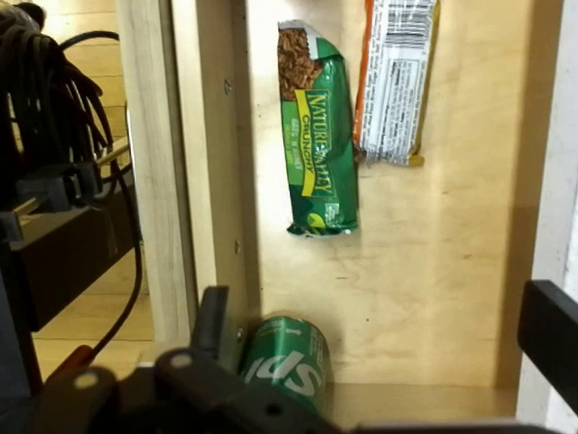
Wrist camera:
<question>In the real world, how long is the green Nature Valley wrapper near (x=318, y=139) (cm)?</question>
<answer>Roughly 12.2 cm.</answer>
<question>is the green Nature Valley wrapper near (x=318, y=139) thinner than 6 cm across</question>
<answer>yep</answer>
<question>Length of the straight line joining the pulled-out wooden drawer near (x=425, y=279) and the green Sprite can near (x=288, y=360) (cm)?</question>
<answer>About 11.6 cm, straight-line.</answer>
